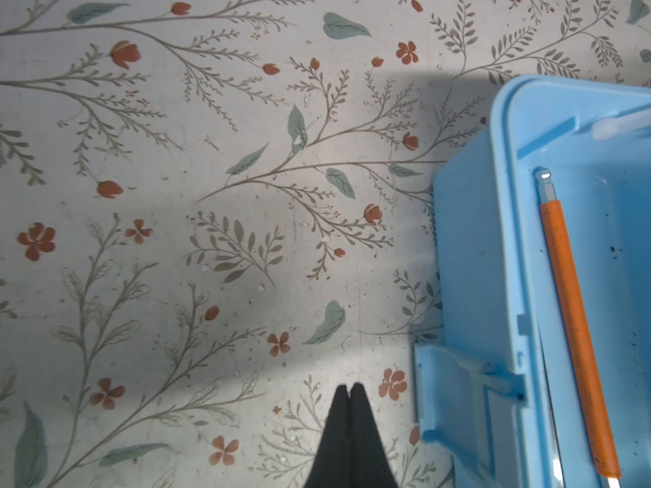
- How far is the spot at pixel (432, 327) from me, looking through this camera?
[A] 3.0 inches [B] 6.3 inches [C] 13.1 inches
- [B]
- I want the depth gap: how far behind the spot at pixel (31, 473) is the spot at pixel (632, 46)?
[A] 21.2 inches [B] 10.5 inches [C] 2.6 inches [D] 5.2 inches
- [C]
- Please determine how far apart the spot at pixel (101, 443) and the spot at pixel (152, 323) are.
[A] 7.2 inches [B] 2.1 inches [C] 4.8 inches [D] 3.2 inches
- [B]
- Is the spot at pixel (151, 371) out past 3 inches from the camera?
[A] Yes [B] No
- [A]
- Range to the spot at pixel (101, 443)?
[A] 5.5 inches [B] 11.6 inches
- [A]
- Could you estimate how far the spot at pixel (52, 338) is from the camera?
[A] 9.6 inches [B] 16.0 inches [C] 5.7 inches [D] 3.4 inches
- [C]
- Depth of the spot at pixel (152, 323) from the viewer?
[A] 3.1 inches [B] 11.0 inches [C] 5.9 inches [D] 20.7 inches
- [C]
